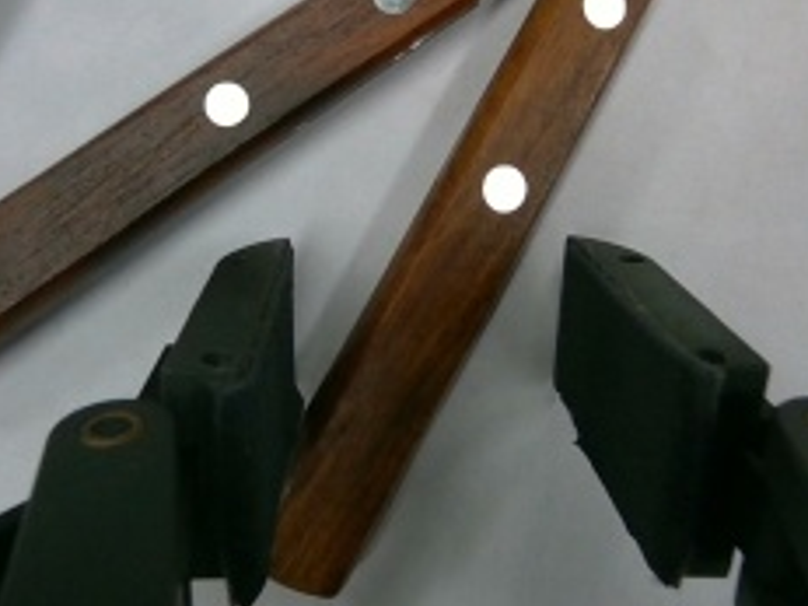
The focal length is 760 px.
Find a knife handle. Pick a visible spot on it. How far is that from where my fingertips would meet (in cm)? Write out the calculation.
Where the fingertips would meet: at (435, 289), depth ~ 11.2 cm
Knife handle: at (435, 295), depth ~ 10.1 cm
Ahead = object depth - fingertip depth = 10.1 - 11.2 = -1.1 cm
Right of the fingertips ~ -0.1 cm
Down from the fingertips ~ 0.0 cm
Total distance = sqrt(ahead**2 + right**2 + down**2) = sqrt((-1.1)**2 + (-0.1)**2 + 0.0**2) = 1.1 cm
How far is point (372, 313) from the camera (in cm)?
10.2
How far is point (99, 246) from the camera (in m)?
0.103
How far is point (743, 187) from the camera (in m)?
0.110
